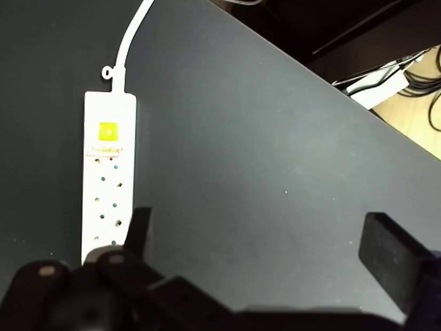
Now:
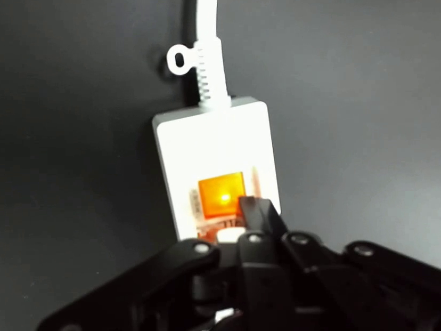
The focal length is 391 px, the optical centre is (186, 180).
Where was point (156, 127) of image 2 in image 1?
[90, 95]
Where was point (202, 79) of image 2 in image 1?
[113, 82]
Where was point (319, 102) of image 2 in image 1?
[174, 110]
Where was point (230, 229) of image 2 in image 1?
[107, 144]
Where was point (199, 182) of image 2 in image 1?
[100, 122]
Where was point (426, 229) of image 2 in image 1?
[223, 193]
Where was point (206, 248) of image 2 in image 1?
on the gripper
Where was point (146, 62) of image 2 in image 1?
[98, 72]
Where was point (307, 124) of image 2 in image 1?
[167, 120]
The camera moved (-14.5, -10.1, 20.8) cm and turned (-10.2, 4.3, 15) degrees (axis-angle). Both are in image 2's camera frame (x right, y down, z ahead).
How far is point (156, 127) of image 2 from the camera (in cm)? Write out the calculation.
In image 1: (90, 95)
Lens distortion: small
With the camera's turn undone = (90, 95) rotated by (10.2, -4.3, -15) degrees = (23, 51)
Shift in x = 23 − 156 = -133 px
Pixels from centre = 23 − 186 = -163 px
Depth = (focal length × move right − pixels from centre × move ahead) ÷ shift = (391 × (-14.5) − (-163) × 20.8) ÷ (-133) = (-5669.5 − (-3390.4)) ÷ (-133) = -2279.1 ÷ (-133) = 17.1 cm
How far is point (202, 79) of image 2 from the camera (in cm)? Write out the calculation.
In image 1: (113, 82)
Lens distortion: small
With the camera's turn undone = (113, 82) rotated by (10.2, -4.3, -15) degrees = (43, 30)
Shift in x = 43 − 202 = -159 px
Pixels from centre = 43 − 186 = -143 px
Depth = (focal length × move right − pixels from centre × move ahead) ÷ shift = (391 × (-14.5) − (-143) × 20.8) ÷ (-159) = (-5669.5 − (-2974.4)) ÷ (-159) = -2695.1 ÷ (-159) = 17.0 cm
